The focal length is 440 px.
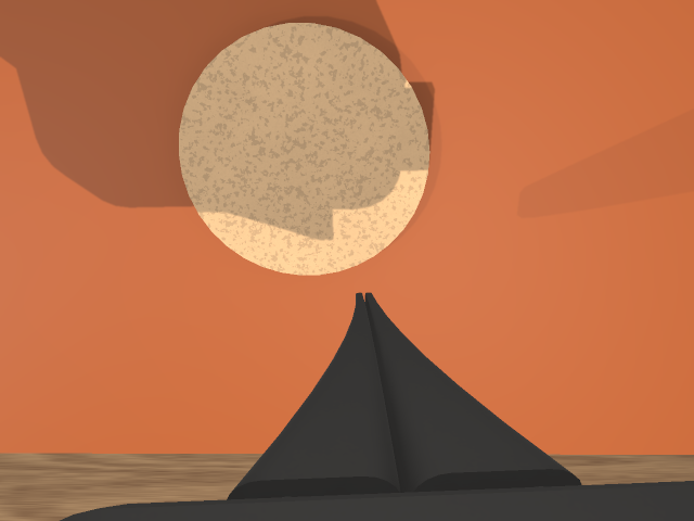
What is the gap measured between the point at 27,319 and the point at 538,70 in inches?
9.72

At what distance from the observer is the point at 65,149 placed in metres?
0.173

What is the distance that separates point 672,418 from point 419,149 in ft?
0.705

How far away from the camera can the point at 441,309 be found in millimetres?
210

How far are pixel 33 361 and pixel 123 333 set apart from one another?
49 millimetres

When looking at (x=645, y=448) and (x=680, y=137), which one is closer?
(x=680, y=137)

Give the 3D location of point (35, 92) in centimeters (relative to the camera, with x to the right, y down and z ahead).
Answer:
(-11.7, -6.3, 16.5)

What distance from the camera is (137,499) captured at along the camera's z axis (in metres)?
0.589

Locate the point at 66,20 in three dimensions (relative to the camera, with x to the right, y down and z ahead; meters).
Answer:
(-0.100, -0.085, 0.155)

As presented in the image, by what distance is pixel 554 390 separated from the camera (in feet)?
0.766

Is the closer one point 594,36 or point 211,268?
point 594,36

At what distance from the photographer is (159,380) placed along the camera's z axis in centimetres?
22.1

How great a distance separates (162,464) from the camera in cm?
64.3

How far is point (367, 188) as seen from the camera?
18.0 cm

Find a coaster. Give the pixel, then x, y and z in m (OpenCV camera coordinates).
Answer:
[304,149], at (-0.017, -0.044, 0.173)

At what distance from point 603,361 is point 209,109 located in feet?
0.734

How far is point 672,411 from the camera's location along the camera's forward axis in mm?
243

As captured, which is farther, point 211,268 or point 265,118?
point 211,268
